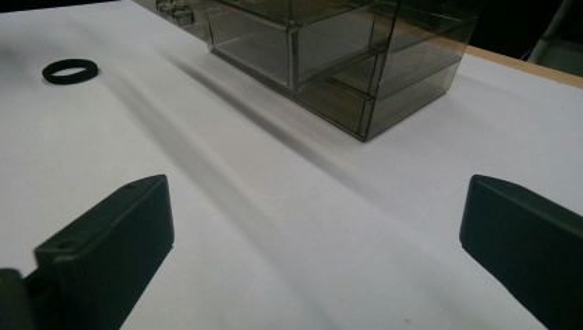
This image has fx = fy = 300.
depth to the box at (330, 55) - 15.9 centimetres
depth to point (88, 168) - 19.6 centimetres
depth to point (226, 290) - 13.7 centimetres
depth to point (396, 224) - 16.9 centimetres
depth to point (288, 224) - 16.6 centimetres
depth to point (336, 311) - 13.1 centimetres
